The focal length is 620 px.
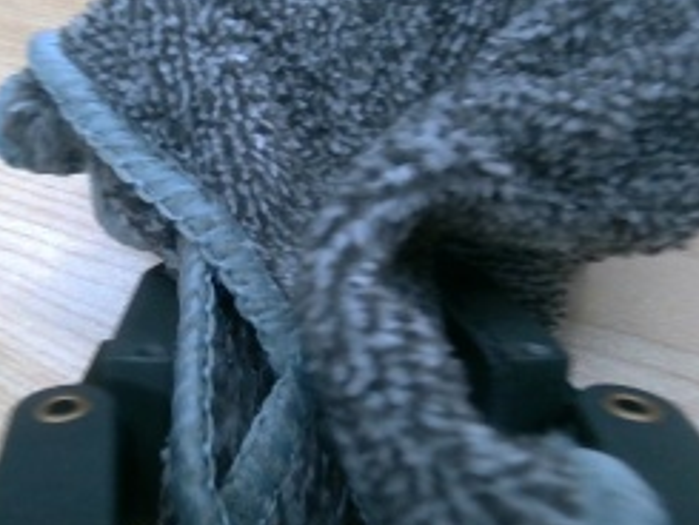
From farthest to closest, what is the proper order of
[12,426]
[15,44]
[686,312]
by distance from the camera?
[15,44]
[686,312]
[12,426]

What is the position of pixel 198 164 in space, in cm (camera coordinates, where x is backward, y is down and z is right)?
(-8.5, -1.4, -2.1)

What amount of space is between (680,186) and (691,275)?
0.060 m

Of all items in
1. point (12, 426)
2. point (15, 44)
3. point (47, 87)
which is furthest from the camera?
point (15, 44)

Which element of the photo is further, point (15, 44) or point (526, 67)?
point (15, 44)

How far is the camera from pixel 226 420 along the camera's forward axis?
78mm

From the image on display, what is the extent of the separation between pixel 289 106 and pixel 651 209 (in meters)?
0.048

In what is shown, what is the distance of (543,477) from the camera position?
0.059 m

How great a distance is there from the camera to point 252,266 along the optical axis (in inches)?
3.27

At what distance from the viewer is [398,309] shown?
70mm

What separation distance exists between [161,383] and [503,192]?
0.046m

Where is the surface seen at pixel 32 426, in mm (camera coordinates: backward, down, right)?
(-61, 18, -34)

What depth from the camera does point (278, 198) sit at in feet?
0.285

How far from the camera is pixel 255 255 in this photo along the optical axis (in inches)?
3.31

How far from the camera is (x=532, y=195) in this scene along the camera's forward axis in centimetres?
7.6

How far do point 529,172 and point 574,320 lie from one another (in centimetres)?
6.0

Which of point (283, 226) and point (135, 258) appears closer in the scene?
point (283, 226)

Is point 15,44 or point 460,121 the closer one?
point 460,121

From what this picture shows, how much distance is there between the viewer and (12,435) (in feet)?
0.196

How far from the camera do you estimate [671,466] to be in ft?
0.217

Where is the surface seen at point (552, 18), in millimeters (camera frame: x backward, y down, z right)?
(-79, -29, 24)

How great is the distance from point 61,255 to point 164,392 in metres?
0.080

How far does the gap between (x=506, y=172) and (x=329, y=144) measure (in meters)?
0.027
